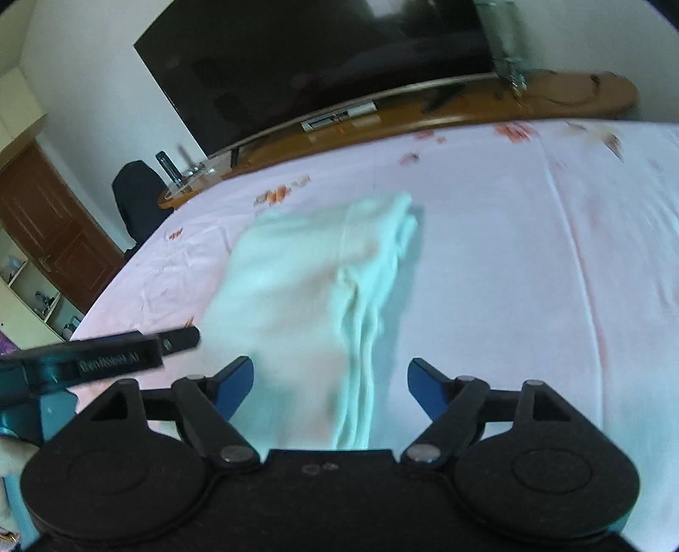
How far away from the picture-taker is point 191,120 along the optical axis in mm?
1126

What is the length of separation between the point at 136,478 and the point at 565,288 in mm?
259

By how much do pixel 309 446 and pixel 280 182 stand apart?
475 mm

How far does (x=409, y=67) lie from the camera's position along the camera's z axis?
0.729 m

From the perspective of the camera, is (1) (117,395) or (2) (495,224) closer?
(1) (117,395)

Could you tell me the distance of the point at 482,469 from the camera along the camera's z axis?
0.048m

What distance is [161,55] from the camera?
875mm

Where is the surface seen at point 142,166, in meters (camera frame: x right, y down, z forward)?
(-1.359, -0.874, 1.856)

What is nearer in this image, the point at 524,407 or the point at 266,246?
the point at 524,407

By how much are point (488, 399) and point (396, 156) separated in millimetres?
437

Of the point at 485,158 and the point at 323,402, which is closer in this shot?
the point at 323,402

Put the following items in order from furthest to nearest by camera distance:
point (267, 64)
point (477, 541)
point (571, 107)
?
point (267, 64), point (571, 107), point (477, 541)

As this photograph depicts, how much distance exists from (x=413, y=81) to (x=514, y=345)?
87.3 cm

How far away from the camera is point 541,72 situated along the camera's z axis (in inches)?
27.26

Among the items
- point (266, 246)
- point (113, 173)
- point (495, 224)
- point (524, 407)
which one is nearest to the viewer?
point (524, 407)

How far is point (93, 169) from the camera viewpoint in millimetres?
2105

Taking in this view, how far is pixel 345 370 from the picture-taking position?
19.9 cm

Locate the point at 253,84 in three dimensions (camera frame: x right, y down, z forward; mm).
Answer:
(-275, -721, 927)

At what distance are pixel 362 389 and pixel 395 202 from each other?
0.602ft

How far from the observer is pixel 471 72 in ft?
2.179

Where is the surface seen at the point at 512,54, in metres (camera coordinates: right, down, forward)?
(0.553, -0.715, 0.645)

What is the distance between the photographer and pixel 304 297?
0.831 feet

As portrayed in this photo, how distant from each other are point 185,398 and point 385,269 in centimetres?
20.5
